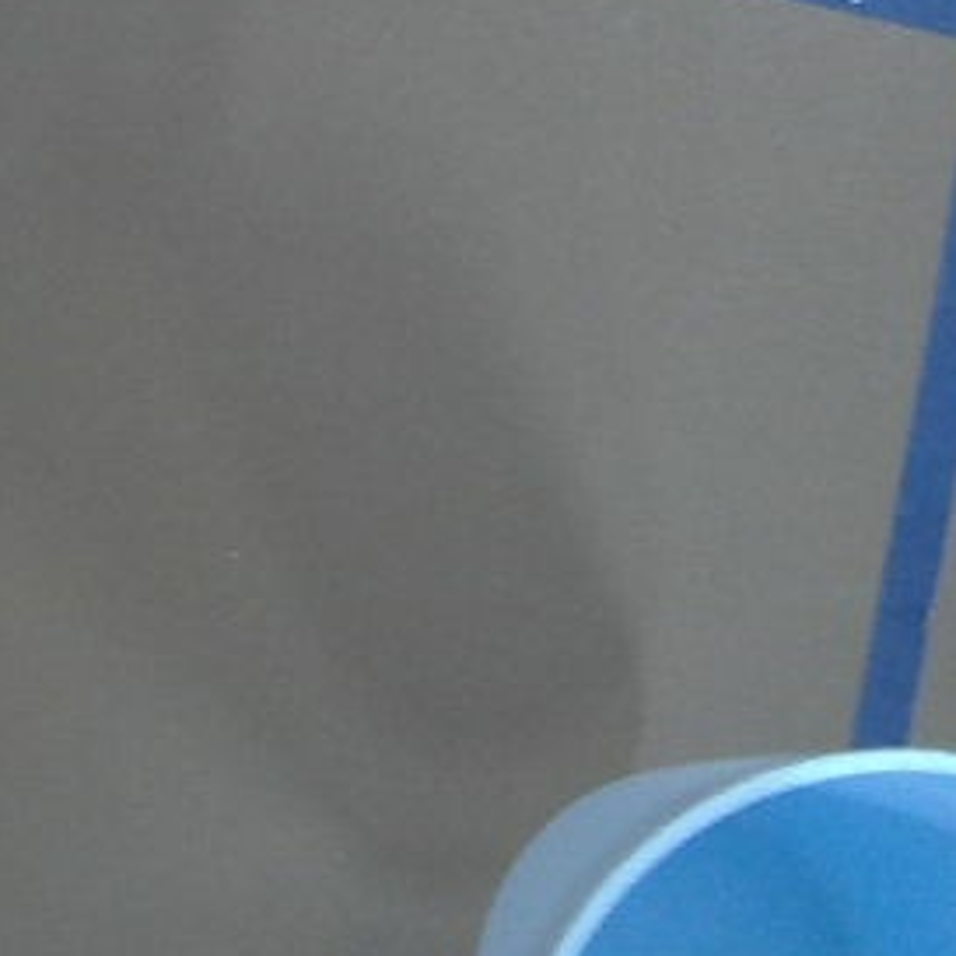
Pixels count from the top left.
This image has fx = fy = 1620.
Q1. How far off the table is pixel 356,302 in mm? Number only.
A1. 0

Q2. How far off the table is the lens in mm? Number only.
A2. 263

